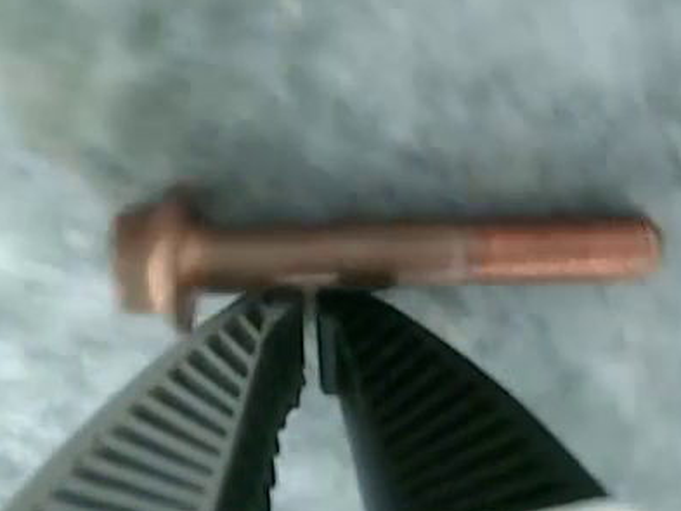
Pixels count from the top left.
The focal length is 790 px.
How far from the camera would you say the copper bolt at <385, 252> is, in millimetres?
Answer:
Depth: 120mm.
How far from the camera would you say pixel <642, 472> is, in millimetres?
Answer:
Depth: 160mm.
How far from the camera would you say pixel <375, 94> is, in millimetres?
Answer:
Depth: 115mm.
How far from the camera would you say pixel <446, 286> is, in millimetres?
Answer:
Depth: 134mm.
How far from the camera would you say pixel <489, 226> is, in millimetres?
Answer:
Depth: 123mm.
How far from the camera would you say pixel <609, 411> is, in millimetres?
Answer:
Depth: 151mm.
